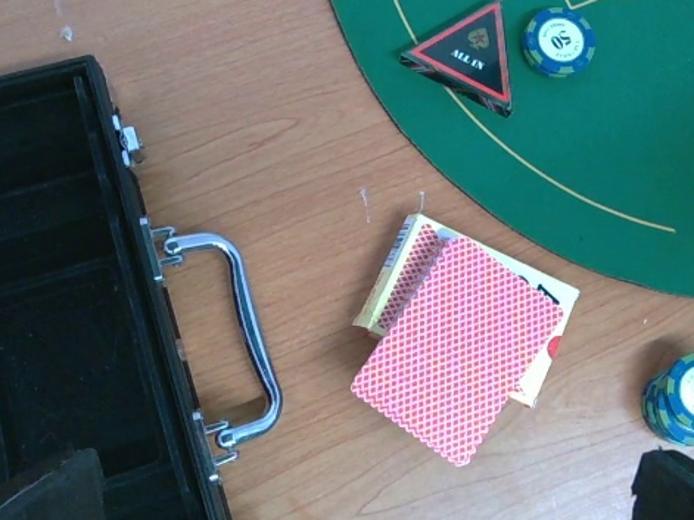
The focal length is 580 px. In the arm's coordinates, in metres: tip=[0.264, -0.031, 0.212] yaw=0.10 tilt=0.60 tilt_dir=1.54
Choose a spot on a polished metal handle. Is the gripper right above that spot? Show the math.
Polished metal handle: at (230, 435)
Spot straight below the gripper: (332, 409)
Error right in the image ≈ -0.047 m
Error up in the image ≈ -0.010 m
Image right, in the arm's axes = (cos(yaw), sin(yaw)) = (cos(0.10), sin(0.10)) = (0.995, 0.100)
Image up, in the arm's axes = (-sin(yaw), cos(yaw)) = (-0.100, 0.995)
Move = error right × image right + error up × image up = -0.047 × (0.995, 0.100) + (-0.010) × (-0.100, 0.995) = (-0.046, -0.015) m
Target = tip + move = (0.264, -0.031) + (-0.046, -0.015) = (0.218, -0.046) m
Length of the move = √((-0.046)² + (-0.015)²) = 0.048 m
Lined up (within 0.02 m)? 0.048 ≥ 0.02, so no
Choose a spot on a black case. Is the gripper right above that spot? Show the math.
Black case: at (37, 329)
Spot straight below the gripper: (332, 409)
Error right in the image ≈ -0.144 m
Error up in the image ≈ 0.039 m
Image right, in the arm's axes = (cos(yaw), sin(yaw)) = (cos(0.10), sin(0.10)) = (0.995, 0.100)
Image up, in the arm's axes = (-sin(yaw), cos(yaw)) = (-0.100, 0.995)
Move = error right × image right + error up × image up = -0.144 × (0.995, 0.100) + 0.039 × (-0.100, 0.995) = (-0.147, 0.024) m
Target = tip + move = (0.264, -0.031) + (-0.147, 0.024) = (0.117, -0.007) m
Length of the move = √((-0.147)² + 0.024²) = 0.149 m
Lined up (within 0.02 m)? 0.149 ≥ 0.02, so no
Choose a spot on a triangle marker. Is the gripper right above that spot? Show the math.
Triangle marker: at (466, 56)
Spot straight below the gripper: (332, 409)
Error right in the image ≈ 0.070 m
Error up in the image ≈ 0.190 m
Image right, in the arm's axes = (cos(yaw), sin(yaw)) = (cos(0.10), sin(0.10)) = (0.995, 0.100)
Image up, in the arm's axes = (-sin(yaw), cos(yaw)) = (-0.100, 0.995)
Move = error right × image right + error up × image up = 0.070 × (0.995, 0.100) + 0.190 × (-0.100, 0.995) = (0.051, 0.196) m
Target = tip + move = (0.264, -0.031) + (0.051, 0.196) = (0.315, 0.165) m
Length of the move = √(0.051² + 0.196²) = 0.203 m
Lined up (within 0.02 m)? 0.203 ≥ 0.02, so no
